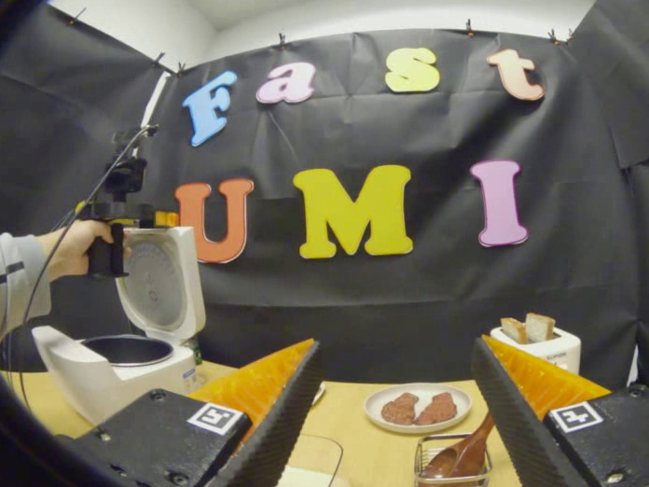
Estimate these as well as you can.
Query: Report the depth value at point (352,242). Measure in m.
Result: 0.920
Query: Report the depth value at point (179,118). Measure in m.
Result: 1.135
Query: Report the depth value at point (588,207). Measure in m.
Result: 0.666
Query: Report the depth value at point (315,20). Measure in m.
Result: 1.443
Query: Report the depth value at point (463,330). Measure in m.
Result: 0.800
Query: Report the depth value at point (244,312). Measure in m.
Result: 0.974
